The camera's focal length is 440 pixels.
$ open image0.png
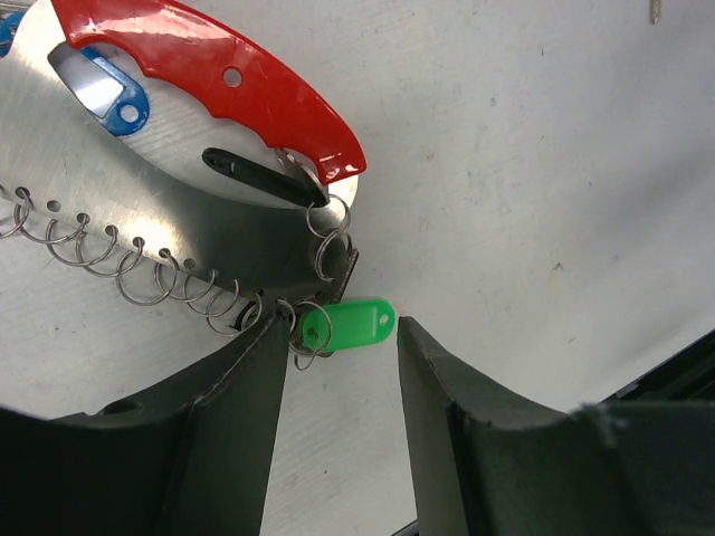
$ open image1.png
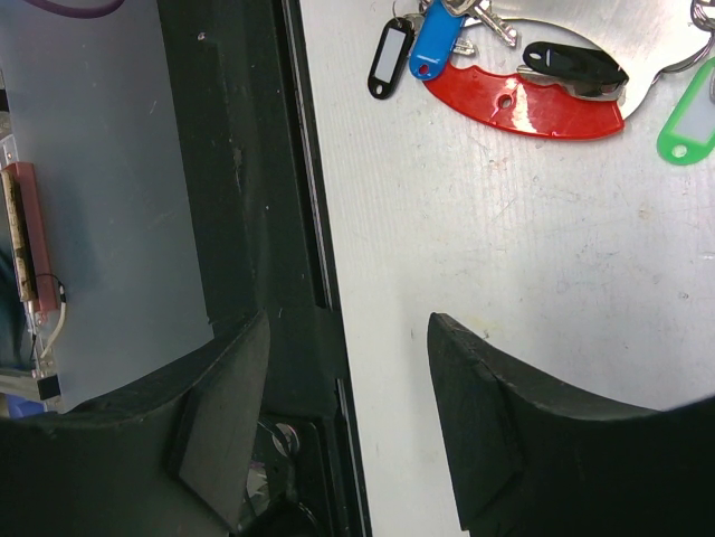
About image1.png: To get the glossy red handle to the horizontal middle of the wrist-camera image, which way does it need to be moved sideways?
left

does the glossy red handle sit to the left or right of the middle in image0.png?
left

